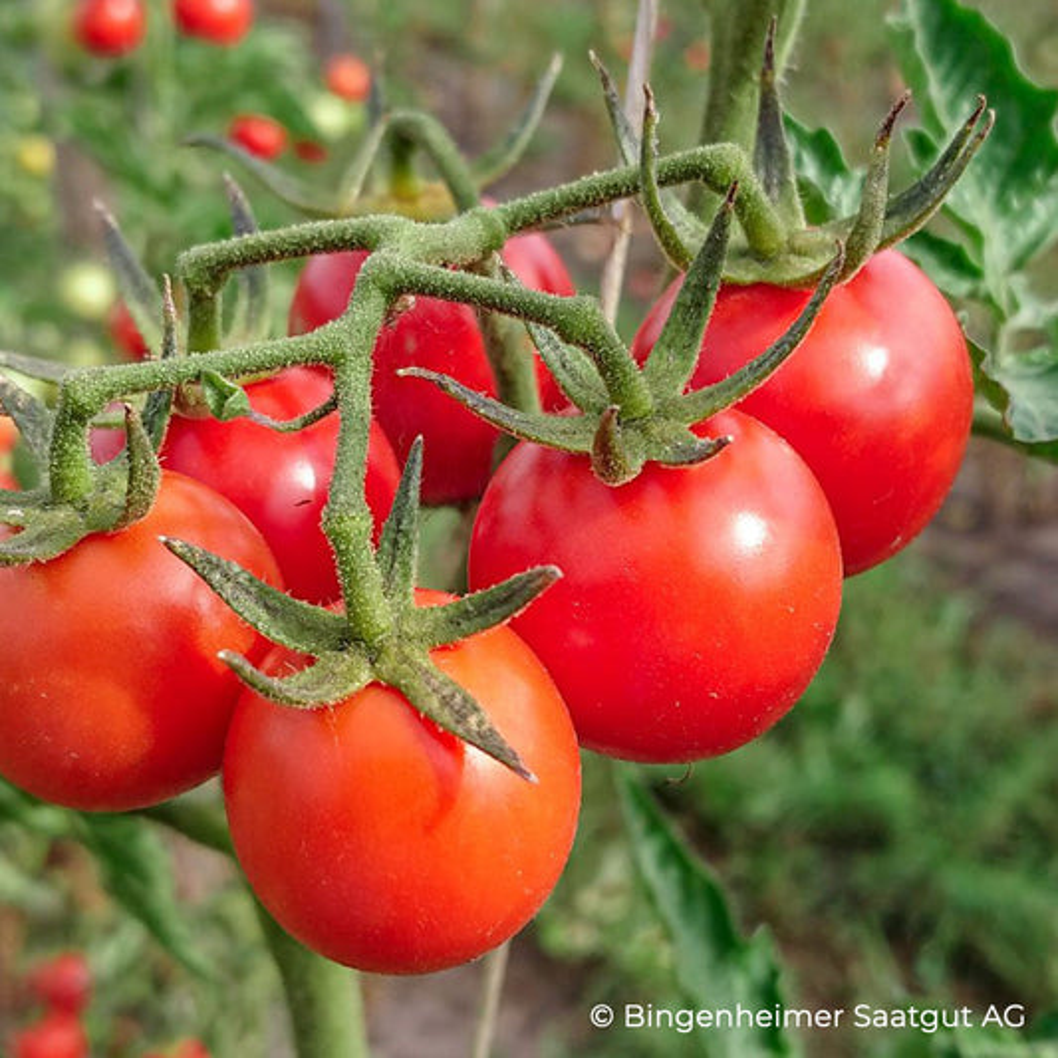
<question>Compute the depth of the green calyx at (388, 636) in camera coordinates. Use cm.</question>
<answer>Around 28 centimeters</answer>
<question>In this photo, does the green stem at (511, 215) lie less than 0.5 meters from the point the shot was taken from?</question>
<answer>Yes</answer>
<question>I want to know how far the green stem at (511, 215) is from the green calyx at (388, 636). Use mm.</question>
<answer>Around 65 millimeters</answer>
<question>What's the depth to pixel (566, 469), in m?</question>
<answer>Around 0.30 meters</answer>
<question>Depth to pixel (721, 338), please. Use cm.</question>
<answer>Around 31 centimeters</answer>
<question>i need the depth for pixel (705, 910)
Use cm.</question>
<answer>Around 40 centimeters</answer>
